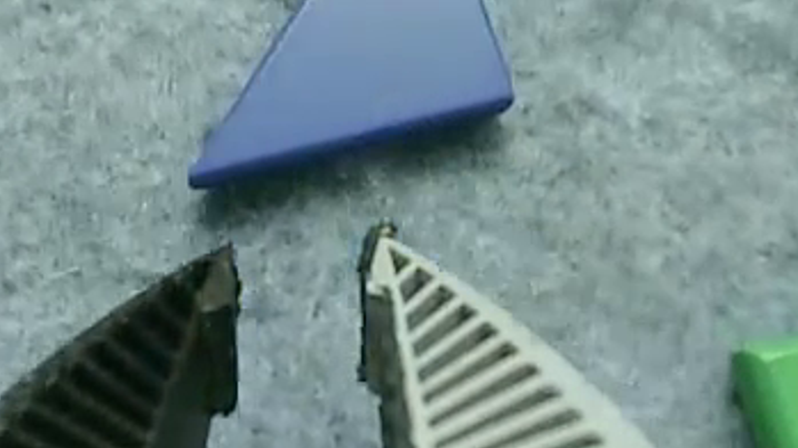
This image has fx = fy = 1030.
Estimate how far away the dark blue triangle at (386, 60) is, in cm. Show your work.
True size ≈ 2.9 cm
Endpoints: (301, 4), (474, 118)
Size in pixels = sqrt((474 - 301)^2 + (118 - 4)^2) = 207 px
Distance from the camera = focal length * true size / size in pixels = 1030 * 2.9 / 207 = 14.4 cm
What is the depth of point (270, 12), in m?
0.157
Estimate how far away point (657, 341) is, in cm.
14.2
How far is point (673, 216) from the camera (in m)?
0.146
